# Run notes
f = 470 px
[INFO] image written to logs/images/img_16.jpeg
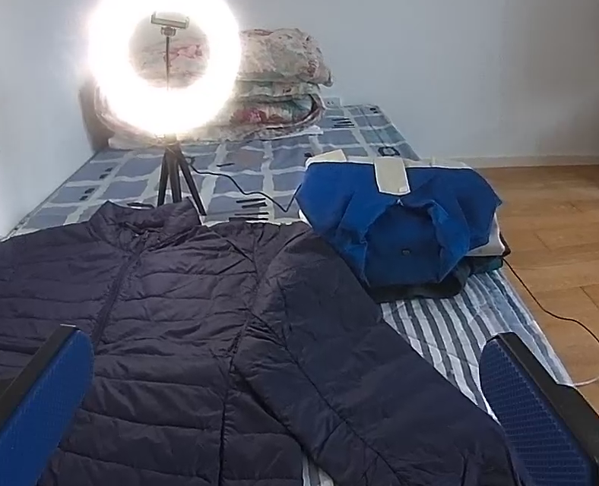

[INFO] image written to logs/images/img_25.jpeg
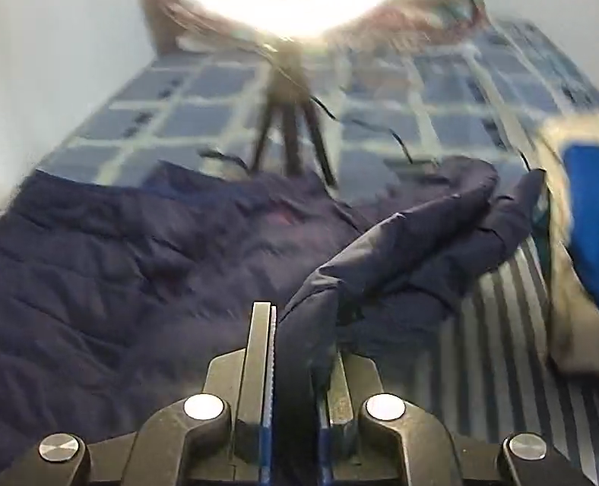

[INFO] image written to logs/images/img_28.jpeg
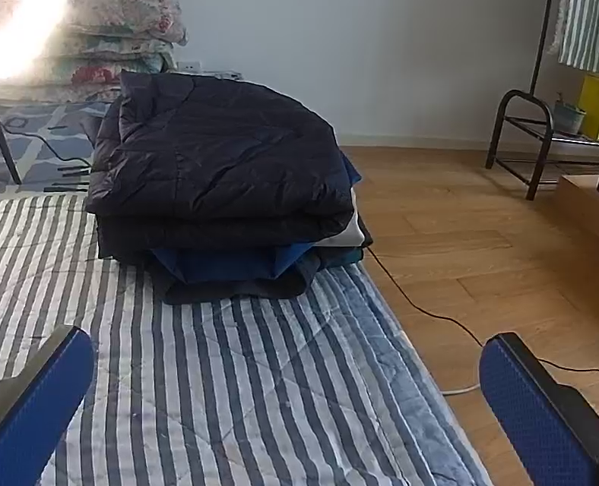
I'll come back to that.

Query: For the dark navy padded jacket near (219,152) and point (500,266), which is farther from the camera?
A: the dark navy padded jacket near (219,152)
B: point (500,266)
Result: B: point (500,266)
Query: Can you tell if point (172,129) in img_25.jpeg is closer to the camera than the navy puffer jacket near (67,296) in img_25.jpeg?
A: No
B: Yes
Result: A: No
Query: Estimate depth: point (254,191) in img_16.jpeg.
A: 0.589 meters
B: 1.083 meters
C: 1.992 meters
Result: B: 1.083 meters
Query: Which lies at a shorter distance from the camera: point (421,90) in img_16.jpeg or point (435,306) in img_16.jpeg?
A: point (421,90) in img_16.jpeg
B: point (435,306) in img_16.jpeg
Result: B: point (435,306) in img_16.jpeg
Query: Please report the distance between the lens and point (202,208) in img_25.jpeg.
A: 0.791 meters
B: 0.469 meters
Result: B: 0.469 meters
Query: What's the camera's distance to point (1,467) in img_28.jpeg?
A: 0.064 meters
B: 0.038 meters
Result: A: 0.064 meters
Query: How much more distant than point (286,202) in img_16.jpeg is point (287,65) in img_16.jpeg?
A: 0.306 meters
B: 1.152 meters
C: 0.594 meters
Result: A: 0.306 meters
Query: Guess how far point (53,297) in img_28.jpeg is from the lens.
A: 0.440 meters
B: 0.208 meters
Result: A: 0.440 meters
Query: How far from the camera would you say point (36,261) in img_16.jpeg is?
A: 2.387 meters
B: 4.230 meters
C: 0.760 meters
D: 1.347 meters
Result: C: 0.760 meters
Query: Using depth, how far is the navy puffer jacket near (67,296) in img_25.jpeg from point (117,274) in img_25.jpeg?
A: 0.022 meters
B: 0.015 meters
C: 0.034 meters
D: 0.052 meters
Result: D: 0.052 meters
